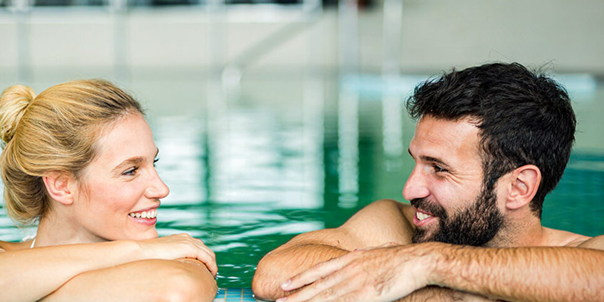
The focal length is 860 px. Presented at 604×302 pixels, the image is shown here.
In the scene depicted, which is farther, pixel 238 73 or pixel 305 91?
pixel 238 73

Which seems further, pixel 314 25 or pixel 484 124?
pixel 314 25

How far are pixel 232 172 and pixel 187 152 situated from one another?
36.3 inches

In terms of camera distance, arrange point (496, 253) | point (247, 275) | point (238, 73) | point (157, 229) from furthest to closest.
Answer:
point (238, 73), point (157, 229), point (247, 275), point (496, 253)

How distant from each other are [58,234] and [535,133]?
137 cm

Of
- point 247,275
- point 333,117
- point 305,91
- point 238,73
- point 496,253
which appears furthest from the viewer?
point 238,73

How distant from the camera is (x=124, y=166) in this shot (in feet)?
7.55

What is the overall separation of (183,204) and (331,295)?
8.02 ft

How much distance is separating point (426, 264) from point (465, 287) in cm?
11

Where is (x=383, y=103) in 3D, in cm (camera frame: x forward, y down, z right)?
(1132, -63, 107)

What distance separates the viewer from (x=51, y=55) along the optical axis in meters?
17.4

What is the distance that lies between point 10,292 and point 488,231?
1.29m

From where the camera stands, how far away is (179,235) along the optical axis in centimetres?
236

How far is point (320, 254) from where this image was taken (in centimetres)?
233

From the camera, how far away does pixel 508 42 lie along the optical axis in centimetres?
1466

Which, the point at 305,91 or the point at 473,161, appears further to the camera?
the point at 305,91

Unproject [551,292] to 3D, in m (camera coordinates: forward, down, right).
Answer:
(2.04, 0.34, 0.59)

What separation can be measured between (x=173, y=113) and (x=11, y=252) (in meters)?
7.16

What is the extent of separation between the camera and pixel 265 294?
7.54 ft

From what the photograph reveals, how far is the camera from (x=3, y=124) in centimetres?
231

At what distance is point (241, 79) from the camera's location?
16.1 m

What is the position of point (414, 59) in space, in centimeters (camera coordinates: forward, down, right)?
(1666, -177, 218)

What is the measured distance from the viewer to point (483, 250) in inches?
83.0
